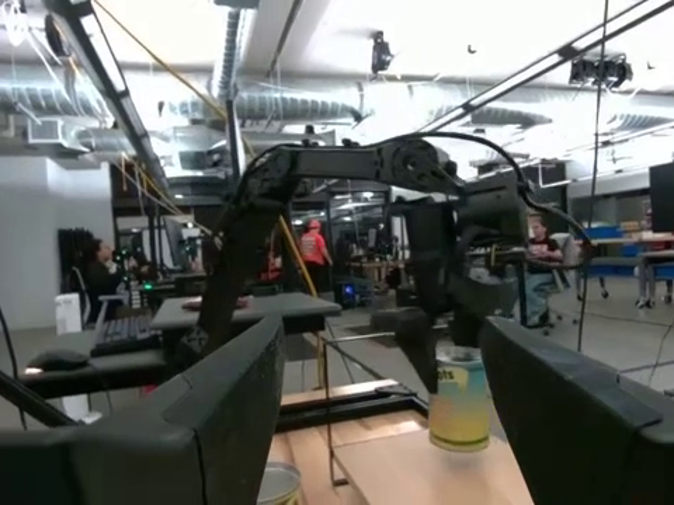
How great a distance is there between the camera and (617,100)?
4.876 metres

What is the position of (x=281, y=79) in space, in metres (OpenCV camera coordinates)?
(-0.537, -1.691, 4.459)

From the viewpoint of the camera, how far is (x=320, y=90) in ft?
14.813

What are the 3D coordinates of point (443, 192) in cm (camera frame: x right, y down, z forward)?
(11.6, -6.5, 49.4)

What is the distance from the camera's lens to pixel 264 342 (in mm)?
89

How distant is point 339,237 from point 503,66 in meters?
2.424

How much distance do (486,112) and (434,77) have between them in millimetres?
753

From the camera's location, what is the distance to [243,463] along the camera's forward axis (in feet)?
0.250

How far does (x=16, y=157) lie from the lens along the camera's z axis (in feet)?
16.466

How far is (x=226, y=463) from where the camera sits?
0.069 meters

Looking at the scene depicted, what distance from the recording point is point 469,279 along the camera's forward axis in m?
0.482

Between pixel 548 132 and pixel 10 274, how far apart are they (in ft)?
20.064

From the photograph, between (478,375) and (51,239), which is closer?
(478,375)

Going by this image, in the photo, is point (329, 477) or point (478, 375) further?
point (329, 477)

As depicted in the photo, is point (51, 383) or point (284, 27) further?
point (284, 27)

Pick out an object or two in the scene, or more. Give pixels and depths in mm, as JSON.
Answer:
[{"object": "held can", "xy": [459, 400], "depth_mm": 510}]

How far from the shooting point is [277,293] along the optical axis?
1.472m

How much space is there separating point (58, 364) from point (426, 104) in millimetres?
4506
